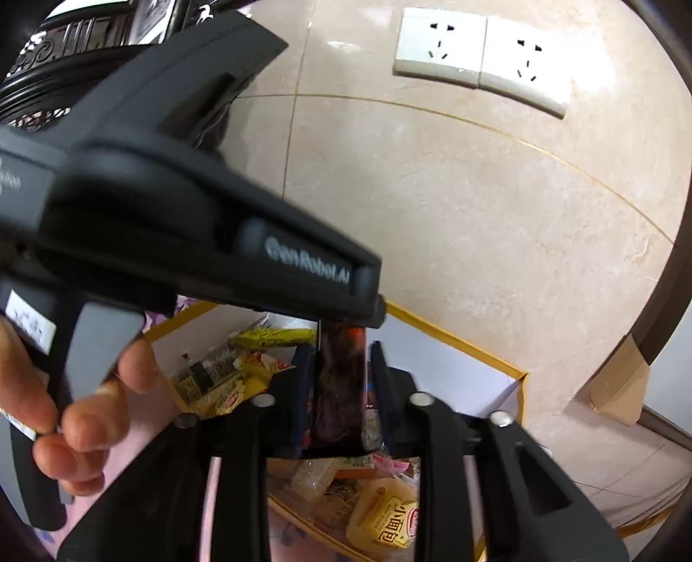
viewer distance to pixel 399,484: 0.165 metres
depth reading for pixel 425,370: 0.302 metres
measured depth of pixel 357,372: 0.110 metres
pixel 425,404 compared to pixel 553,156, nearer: Pixel 425,404
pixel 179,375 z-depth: 0.233 metres
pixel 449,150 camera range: 0.215 metres
